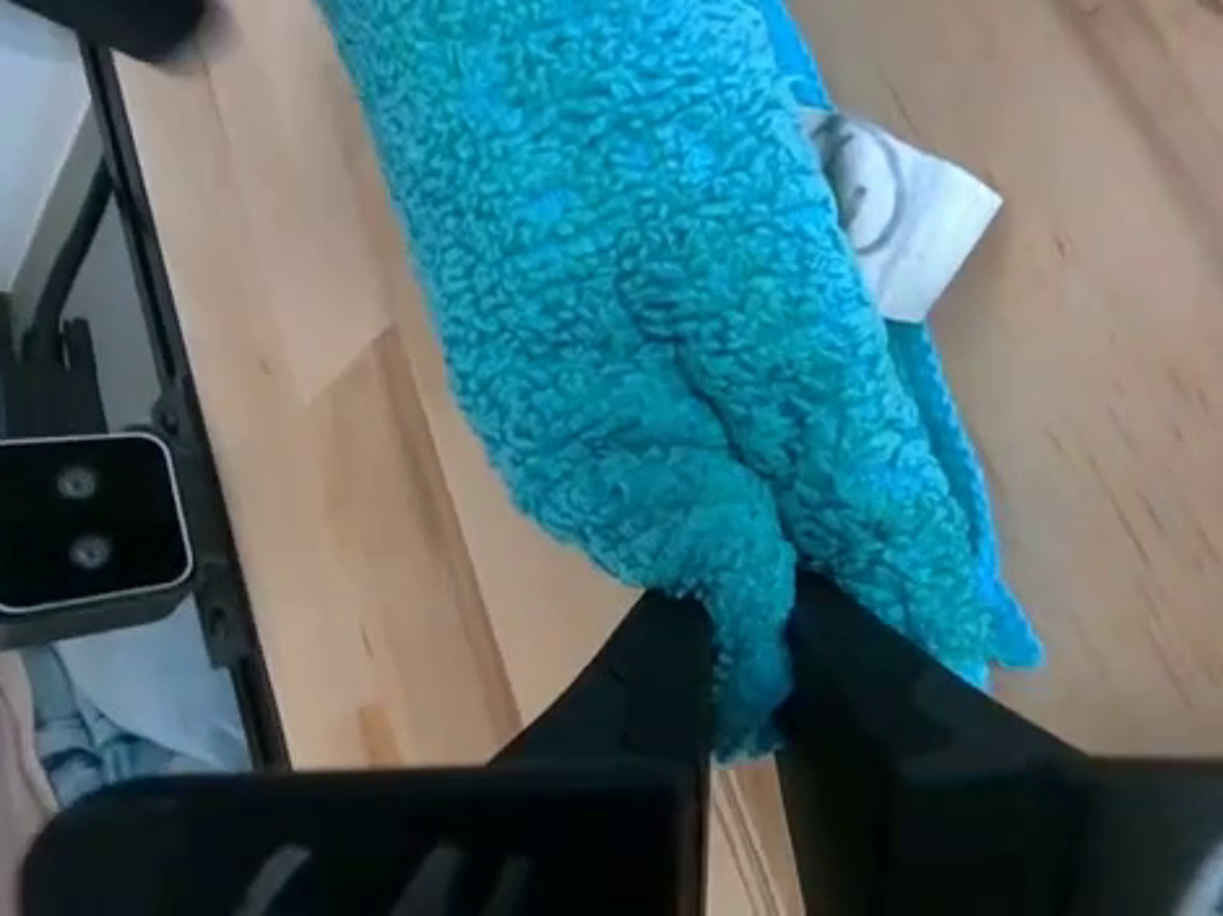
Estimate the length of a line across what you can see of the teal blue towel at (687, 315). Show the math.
True size: about 4.9 cm
Endpoints: (462, 404), (847, 252)
Size in pixels = sqrt((847 - 462)^2 + (404 - 252)^2) = 414 px
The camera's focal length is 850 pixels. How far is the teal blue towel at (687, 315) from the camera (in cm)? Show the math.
Distance = focal length * true size / size in pixels = 850 * 4.9 / 414 = 10.1 cm
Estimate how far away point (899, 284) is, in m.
0.101
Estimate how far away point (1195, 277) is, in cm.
8.6
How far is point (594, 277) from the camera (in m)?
0.099
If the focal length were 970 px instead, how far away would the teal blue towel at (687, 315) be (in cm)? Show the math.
Distance = focal length * true size / size in pixels = 970 * 4.9 / 414 = 11.5 cm
